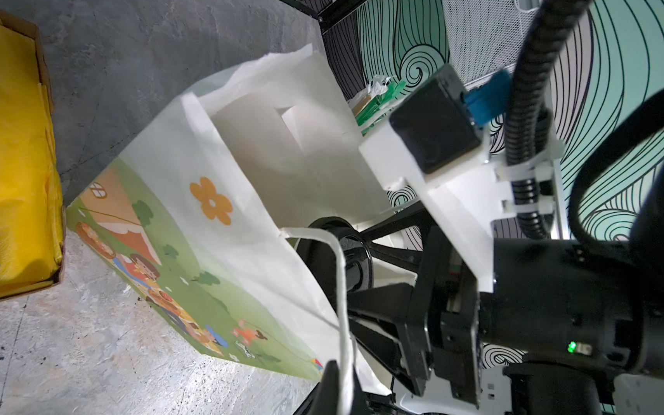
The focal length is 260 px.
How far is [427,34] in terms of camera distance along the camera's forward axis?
619 mm

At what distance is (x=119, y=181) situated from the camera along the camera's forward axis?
0.148 m

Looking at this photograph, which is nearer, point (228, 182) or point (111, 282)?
point (228, 182)

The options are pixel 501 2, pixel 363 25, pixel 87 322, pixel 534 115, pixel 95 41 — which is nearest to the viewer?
pixel 534 115

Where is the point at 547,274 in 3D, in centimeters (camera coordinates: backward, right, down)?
(-11.7, 9.9, 2.9)

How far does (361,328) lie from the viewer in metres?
0.167

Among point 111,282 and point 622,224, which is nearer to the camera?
point 111,282

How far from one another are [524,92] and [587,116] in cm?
60.2

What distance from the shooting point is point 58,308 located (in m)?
0.247

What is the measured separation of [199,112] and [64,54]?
324mm

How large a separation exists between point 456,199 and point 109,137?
0.367 metres

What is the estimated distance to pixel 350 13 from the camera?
704mm

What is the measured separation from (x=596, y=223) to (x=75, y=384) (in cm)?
83.2

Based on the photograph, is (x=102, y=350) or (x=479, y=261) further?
(x=102, y=350)

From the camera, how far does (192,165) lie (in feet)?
0.349

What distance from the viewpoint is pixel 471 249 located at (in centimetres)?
11.5

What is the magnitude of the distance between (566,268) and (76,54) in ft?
1.509

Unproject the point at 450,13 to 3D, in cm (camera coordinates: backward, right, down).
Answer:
(-51.0, 22.5, -34.2)

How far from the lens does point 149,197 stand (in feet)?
0.458

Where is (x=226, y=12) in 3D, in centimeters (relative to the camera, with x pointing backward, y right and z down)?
(-46.3, -17.9, -30.7)

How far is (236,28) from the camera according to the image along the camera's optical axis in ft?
1.562

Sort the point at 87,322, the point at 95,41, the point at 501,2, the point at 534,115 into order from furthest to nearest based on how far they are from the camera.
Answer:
the point at 501,2, the point at 95,41, the point at 87,322, the point at 534,115

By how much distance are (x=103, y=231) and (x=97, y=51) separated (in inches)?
8.75
